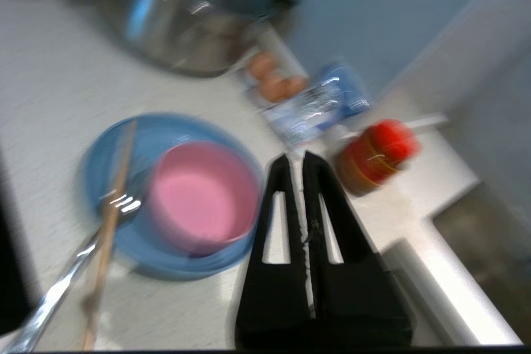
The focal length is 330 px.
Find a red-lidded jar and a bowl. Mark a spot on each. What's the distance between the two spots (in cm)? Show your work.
Red-lidded jar: pixel (373, 156), depth ≈ 47.4 cm
Bowl: pixel (203, 186), depth ≈ 34.7 cm
Gap across the image ≈ 22.6 cm
Depth gap = 47.4 − 34.7 = 12.7 cm
Distance = √(gap across the image² + depth gap²) = √(22.6² + 12.7²) = 25.9 cm
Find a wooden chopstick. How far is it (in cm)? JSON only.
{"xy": [110, 215], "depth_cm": 29.6}
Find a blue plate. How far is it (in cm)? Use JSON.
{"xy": [157, 129], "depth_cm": 36.1}
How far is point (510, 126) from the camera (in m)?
0.885
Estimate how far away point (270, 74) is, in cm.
52.2
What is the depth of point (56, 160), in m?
0.321
